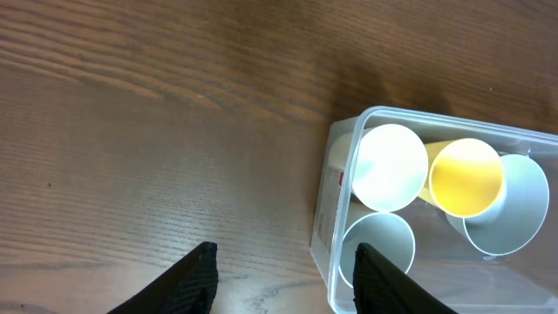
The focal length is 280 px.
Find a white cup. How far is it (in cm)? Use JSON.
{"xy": [499, 231], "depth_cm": 35.2}
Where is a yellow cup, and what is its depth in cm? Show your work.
Position in the image: (464, 187)
Edges: (457, 216), (468, 139)
Apparent size = √((468 − 457)² + (216 − 139)²) = 78 px
Physical size ≈ 7.4 cm
Depth = focal length × physical size / apparent size = 280 × 7.4 / 78 = 26.6 cm
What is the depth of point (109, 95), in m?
0.282
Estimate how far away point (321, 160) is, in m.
0.331
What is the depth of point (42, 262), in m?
0.286
